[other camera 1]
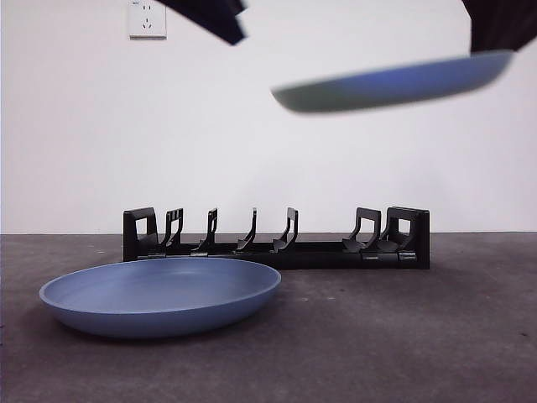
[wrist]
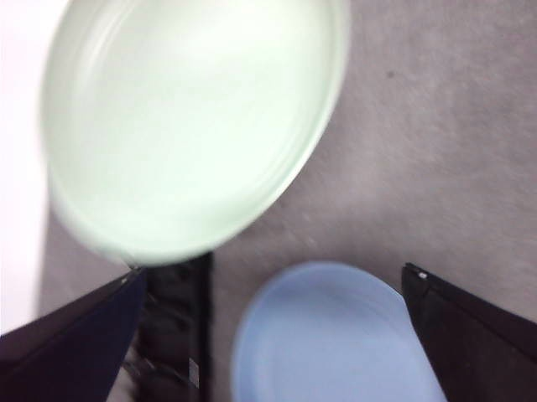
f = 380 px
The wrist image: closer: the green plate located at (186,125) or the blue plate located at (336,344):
The green plate.
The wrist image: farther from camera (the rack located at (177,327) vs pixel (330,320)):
Pixel (330,320).
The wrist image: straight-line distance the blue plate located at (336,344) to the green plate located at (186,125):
9 in.
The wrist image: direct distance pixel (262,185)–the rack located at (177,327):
5 in.
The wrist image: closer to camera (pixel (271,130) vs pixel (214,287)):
Pixel (271,130).
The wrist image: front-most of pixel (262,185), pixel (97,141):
Pixel (262,185).
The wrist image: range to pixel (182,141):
10 in.
